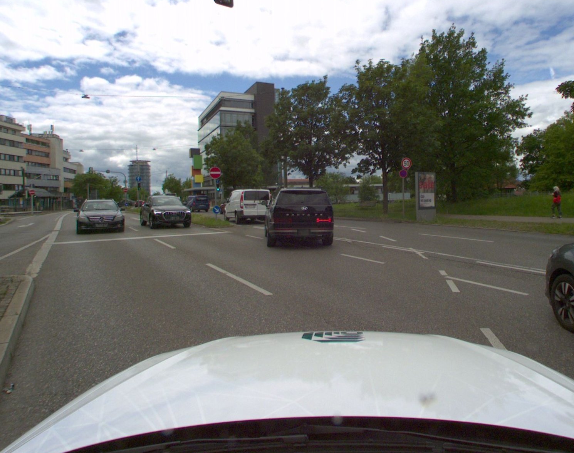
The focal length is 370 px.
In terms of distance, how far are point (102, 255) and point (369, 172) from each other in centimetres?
1783

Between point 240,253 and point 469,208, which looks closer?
point 240,253

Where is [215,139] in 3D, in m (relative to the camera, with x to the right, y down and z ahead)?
(-7.93, -9.85, 42.88)

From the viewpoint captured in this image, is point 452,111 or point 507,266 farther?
point 452,111

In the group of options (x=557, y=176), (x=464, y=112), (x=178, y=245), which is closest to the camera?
(x=178, y=245)

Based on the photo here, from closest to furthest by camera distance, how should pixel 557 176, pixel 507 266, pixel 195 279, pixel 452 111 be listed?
pixel 195 279
pixel 507 266
pixel 452 111
pixel 557 176

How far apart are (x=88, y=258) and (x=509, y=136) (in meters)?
24.5

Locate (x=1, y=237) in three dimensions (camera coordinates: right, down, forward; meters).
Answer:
(-11.14, 0.34, 16.22)

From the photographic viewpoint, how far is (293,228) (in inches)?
379

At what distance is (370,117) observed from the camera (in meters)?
19.3

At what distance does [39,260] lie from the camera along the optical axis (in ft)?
32.0

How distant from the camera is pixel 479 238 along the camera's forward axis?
11.8 metres

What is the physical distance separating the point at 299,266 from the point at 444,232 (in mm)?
8321

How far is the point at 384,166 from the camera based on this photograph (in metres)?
22.2

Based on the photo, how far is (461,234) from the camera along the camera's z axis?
1300 centimetres

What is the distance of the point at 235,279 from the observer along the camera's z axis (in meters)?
6.80

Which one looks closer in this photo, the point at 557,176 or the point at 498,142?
the point at 498,142

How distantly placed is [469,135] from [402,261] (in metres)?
21.2

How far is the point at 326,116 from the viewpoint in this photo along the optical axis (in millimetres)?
27941

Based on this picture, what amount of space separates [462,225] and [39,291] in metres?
15.1

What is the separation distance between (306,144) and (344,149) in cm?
267

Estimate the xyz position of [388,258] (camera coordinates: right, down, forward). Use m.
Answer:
(2.35, 0.71, 8.39)

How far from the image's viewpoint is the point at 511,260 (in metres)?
7.93
